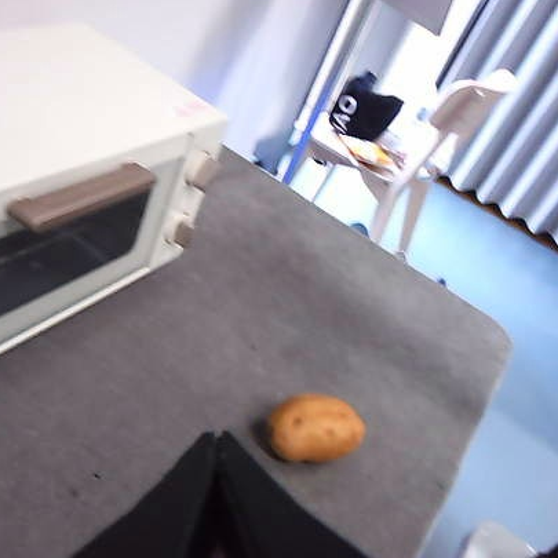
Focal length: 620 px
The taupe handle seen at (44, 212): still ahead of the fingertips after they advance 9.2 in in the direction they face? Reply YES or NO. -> YES
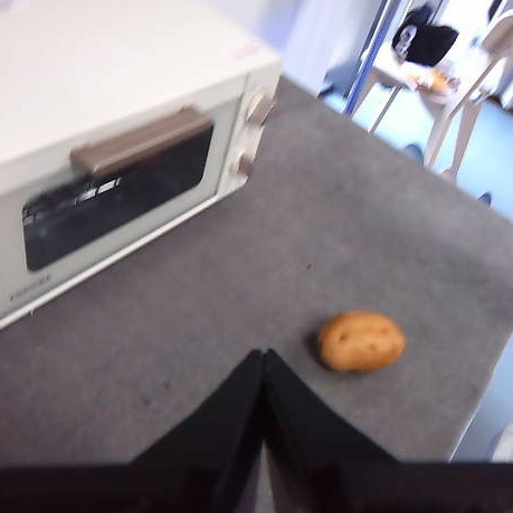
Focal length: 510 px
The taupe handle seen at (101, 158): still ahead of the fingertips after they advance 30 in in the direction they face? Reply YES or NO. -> NO
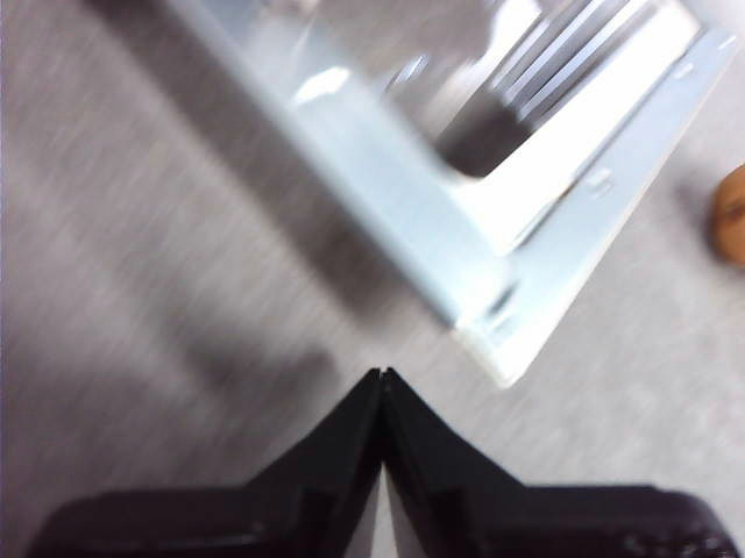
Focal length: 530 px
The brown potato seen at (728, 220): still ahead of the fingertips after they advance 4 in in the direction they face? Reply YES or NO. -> YES
